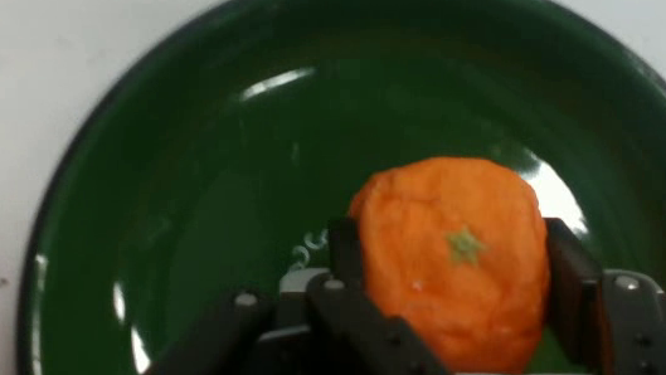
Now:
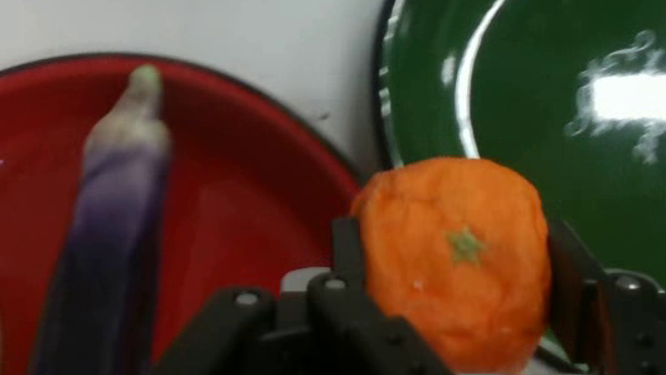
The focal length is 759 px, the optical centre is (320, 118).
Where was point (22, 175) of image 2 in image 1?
out of view
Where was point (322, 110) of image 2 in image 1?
[1, 273]
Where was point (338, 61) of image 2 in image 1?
[29, 213]
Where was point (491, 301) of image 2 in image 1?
moved
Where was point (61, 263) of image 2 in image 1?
out of view
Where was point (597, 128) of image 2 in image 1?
hidden
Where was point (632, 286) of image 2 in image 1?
on the gripper
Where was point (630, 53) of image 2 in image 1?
hidden
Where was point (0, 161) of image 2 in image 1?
out of view
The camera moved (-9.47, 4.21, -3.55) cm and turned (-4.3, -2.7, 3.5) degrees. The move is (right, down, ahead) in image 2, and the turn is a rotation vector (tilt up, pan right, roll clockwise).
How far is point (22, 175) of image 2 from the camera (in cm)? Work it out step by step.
Match in image 1: out of view, so can't triangulate
Depth by eye ≈ 29.9 cm
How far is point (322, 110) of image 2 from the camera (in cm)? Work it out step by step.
Match in image 1: (1, 273)
Lens distortion: small
With the camera's turn undone = (1, 273) rotated by (4.3, 2.7, -3.5) degrees = (54, 230)
Parallax in x = 54 - 322 = -268 px
Pixels from centre = 54 - 320 = -266 px
Depth = (focal length * move right - pixels from centre * move ahead) / parallax = (759 * (-9.47) - (-266) * (-3.55)) / (-268) = (-7187.73 - 944.3) / (-268) = -8132.03 / (-268) = 30.3 cm
